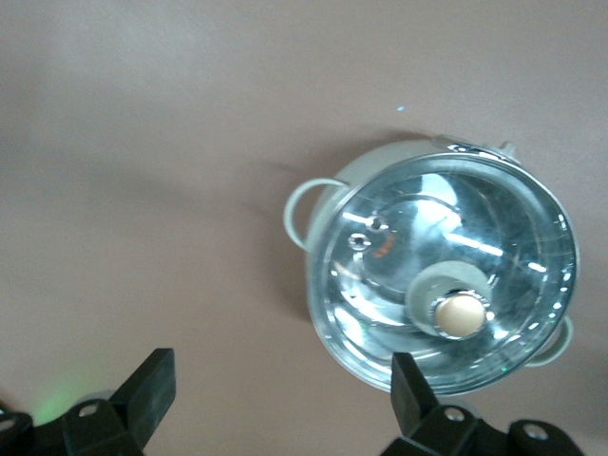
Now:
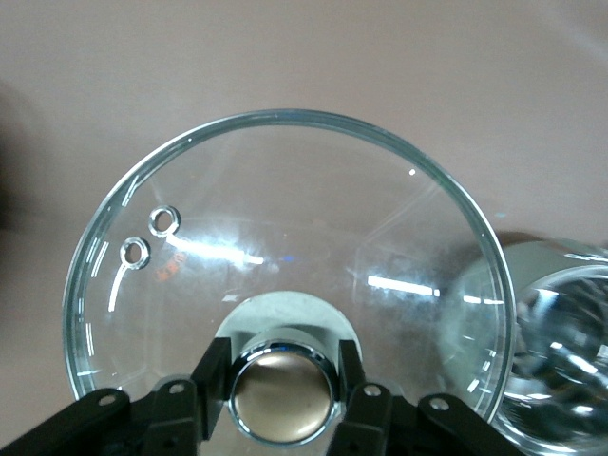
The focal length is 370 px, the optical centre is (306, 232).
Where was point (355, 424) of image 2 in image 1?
on the gripper
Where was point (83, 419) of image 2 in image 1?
on the gripper
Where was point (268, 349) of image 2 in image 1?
moved
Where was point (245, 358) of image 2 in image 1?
moved
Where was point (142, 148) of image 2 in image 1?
out of view
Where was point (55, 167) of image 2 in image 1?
out of view
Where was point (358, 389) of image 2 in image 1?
on the gripper
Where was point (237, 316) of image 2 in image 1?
moved
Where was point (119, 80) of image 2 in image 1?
out of view
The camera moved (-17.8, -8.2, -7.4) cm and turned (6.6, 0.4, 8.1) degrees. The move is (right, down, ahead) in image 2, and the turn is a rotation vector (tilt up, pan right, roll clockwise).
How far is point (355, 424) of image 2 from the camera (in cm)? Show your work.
Same point in image 1: it moves with the camera, so can't triangulate
Estimated depth: about 9.2 cm
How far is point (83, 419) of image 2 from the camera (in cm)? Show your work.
Same point in image 1: it moves with the camera, so can't triangulate
Estimated depth: about 9.8 cm
